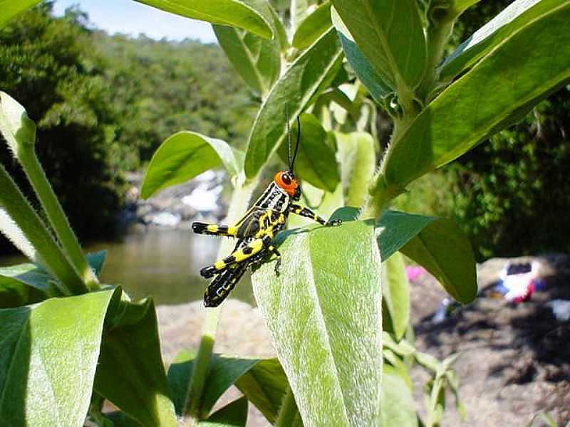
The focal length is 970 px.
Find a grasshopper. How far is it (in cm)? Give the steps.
Location: (256, 229)
Opposite edges: (204, 304), (300, 119)
Apparent size = sqrt((300 - 204)^2 + (304 - 119)^2) = 208 px
Real size ≈ 6.3 cm
Distance from the camera = focal length * real size / apparent size = 970 * 6.3 / 208 = 29.4 cm
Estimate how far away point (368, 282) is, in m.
0.238
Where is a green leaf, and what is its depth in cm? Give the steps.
Location: (292, 97)
Opposite edges: (245, 171), (335, 35)
Apparent size = sqrt((335 - 245)^2 + (171 - 35)^2) = 163 px
Real size ≈ 5.3 cm
Distance from the camera = focal length * real size / apparent size = 970 * 5.3 / 163 = 31.5 cm
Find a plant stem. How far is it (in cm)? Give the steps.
Location: (55, 215)
Opposite edges: (20, 145), (94, 289)
Apparent size = sqrt((94 - 20)^2 + (289 - 145)^2) = 162 px
Real size ≈ 4.7 cm
Distance from the camera = focal length * real size / apparent size = 970 * 4.7 / 162 = 28.1 cm
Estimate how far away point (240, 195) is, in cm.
33.9
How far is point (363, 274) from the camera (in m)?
0.240
